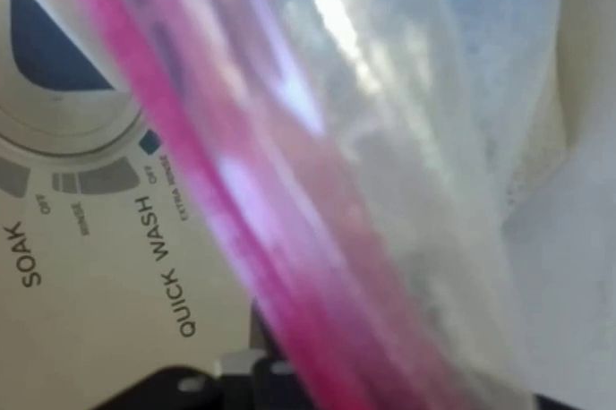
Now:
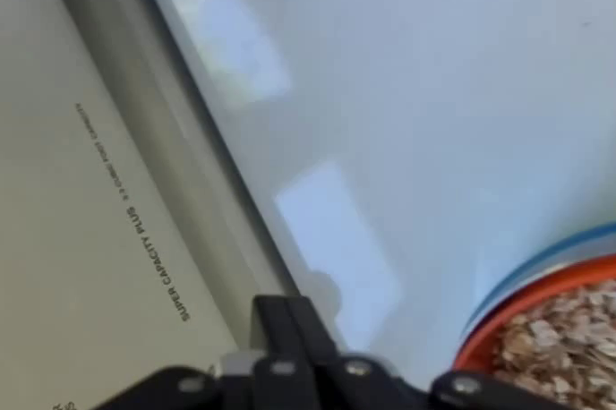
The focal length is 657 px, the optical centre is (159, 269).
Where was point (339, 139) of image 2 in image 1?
out of view
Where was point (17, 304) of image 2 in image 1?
out of view
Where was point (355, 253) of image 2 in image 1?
out of view
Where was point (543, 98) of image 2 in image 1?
out of view
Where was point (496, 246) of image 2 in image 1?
out of view
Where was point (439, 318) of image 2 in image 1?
out of view
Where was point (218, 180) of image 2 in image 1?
out of view
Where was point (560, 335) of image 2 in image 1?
out of view
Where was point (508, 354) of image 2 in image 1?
out of view
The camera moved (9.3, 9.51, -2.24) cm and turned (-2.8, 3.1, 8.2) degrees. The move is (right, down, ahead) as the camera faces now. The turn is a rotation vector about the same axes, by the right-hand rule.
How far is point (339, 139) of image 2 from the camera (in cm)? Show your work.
In image 1: out of view, so can't triangulate
Depth by eye ≈ 26.4 cm
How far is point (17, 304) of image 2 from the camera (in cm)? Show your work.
In image 1: out of view, so can't triangulate
Depth by eye ≈ 24.0 cm
